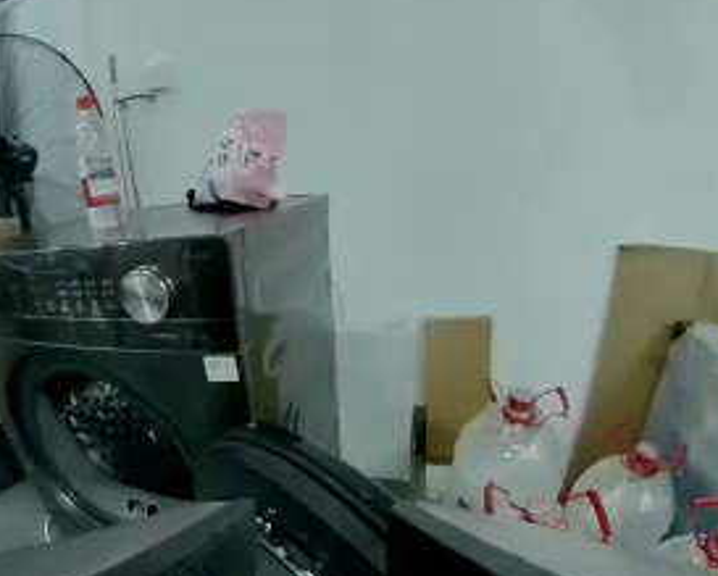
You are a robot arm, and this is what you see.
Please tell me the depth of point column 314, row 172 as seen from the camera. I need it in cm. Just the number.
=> 108.3
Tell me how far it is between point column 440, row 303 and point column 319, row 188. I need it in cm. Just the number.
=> 47.6
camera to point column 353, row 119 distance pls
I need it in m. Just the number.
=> 1.034
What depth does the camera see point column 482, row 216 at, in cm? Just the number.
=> 106.0
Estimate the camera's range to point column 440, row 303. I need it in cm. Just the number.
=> 113.7
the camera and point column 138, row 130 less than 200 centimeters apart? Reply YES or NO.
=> YES
